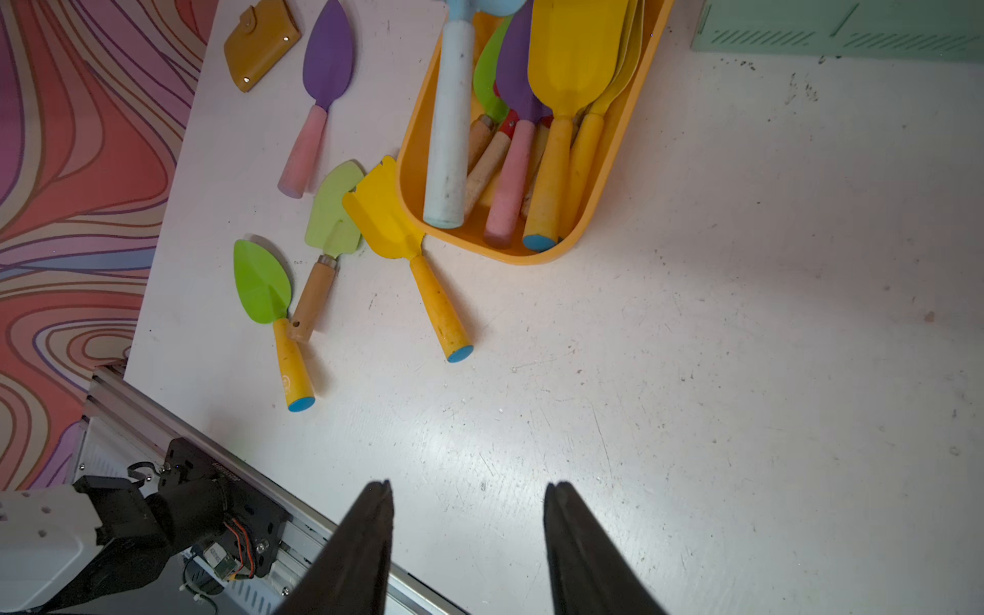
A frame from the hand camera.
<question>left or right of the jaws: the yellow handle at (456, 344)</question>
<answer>Left, judging by the image.</answer>
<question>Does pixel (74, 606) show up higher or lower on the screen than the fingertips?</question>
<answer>Pixel (74, 606) is lower in the image.</answer>
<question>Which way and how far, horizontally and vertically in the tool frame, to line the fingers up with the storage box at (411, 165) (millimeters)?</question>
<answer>To center the storage box at (411, 165) on the tool axis, the gripper moves 59 mm left and 56 mm up.</answer>
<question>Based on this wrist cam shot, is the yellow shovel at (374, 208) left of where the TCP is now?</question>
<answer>yep</answer>
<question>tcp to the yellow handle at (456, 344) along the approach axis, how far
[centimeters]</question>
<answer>About 19 cm.</answer>
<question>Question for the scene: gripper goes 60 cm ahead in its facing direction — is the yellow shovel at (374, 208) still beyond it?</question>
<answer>nope</answer>
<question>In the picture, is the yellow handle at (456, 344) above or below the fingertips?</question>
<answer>In the picture, the yellow handle at (456, 344) is above the fingertips.</answer>
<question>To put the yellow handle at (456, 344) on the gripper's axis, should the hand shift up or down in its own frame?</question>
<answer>In gripper coordinates, pointing straight at the yellow handle at (456, 344) requires the gripper to move down.</answer>
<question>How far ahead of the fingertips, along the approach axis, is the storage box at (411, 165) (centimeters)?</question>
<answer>Around 26 cm forward.</answer>
